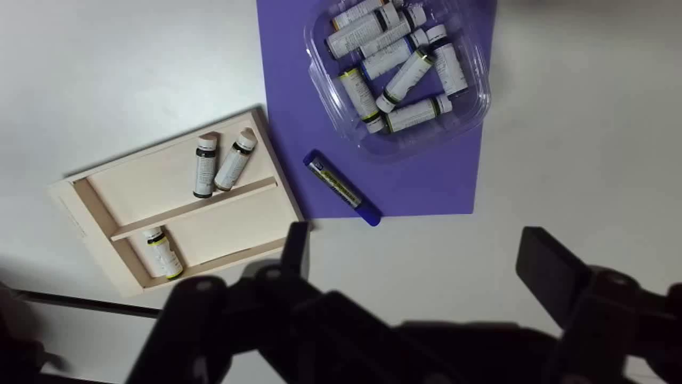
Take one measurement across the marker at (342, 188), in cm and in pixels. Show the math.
Real size: about 12.9 cm
Edges: (307, 154), (378, 223)
Size in pixels = sqrt((378 - 307)^2 + (223 - 154)^2) = 99 px
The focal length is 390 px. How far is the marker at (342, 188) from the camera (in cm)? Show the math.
Distance = focal length * real size / size in pixels = 390 * 12.9 / 99 = 50.8 cm
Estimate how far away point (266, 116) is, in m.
0.474
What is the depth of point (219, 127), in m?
0.463
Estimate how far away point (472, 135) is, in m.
0.479
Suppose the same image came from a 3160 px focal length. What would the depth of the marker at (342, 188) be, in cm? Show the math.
Distance = focal length * real size / size in pixels = 3160 * 12.9 / 99 = 411.8 cm
